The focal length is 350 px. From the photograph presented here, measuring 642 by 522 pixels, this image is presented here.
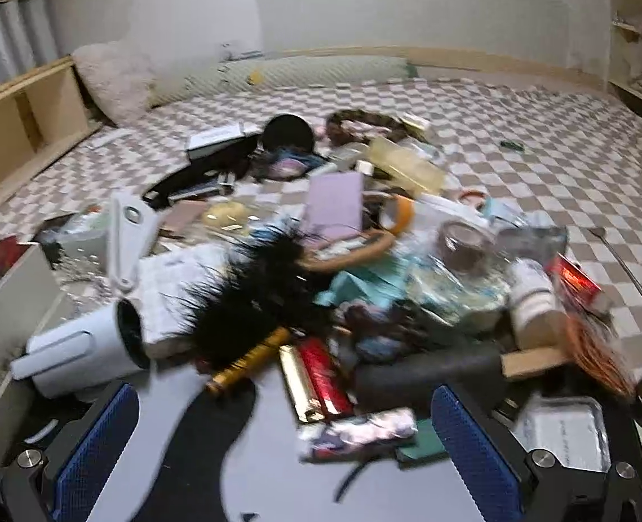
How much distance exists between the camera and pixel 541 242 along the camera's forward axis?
0.286 meters

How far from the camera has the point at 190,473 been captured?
20.4cm

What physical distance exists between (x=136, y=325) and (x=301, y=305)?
15.4cm

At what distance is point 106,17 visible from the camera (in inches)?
36.84

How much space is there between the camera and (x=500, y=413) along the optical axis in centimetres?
21.5

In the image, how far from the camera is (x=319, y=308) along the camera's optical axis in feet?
0.932

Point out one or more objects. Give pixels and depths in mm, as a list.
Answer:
- black-and-white mat (283, 505): 185 mm
- checkered bed (565, 137): 622 mm

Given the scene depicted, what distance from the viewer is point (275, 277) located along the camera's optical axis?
0.932ft

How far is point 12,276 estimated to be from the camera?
239mm

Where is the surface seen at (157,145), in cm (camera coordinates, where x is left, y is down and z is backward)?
(39.8, -29.3, -76.4)

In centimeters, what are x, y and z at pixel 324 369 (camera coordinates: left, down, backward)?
(-0.3, 8.1, -25.3)

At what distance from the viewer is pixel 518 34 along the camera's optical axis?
933 mm

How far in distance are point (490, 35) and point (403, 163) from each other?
0.990m

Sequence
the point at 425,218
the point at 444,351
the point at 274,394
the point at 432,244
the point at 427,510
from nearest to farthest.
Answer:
the point at 427,510 → the point at 444,351 → the point at 274,394 → the point at 432,244 → the point at 425,218

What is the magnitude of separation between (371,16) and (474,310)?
1.153m

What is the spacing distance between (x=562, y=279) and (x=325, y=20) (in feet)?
3.782

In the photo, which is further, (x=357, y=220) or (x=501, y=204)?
(x=501, y=204)

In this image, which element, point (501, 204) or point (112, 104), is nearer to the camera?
point (501, 204)
